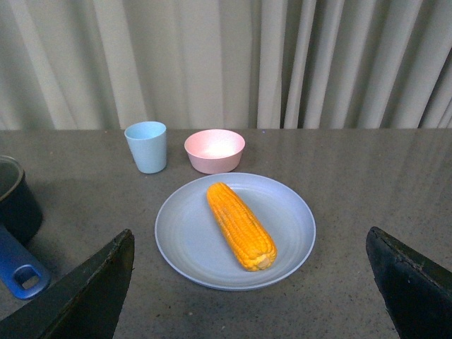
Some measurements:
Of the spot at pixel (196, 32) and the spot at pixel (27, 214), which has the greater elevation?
the spot at pixel (196, 32)
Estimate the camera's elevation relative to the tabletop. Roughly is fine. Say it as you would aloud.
thirty-one centimetres
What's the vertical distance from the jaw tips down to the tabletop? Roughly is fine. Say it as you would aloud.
twenty-four centimetres
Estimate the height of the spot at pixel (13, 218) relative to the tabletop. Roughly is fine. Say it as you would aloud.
five centimetres
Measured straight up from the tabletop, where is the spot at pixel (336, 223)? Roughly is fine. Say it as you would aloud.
zero centimetres
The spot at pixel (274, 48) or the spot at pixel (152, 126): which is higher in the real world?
the spot at pixel (274, 48)
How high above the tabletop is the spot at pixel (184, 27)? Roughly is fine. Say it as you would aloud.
twenty-four centimetres
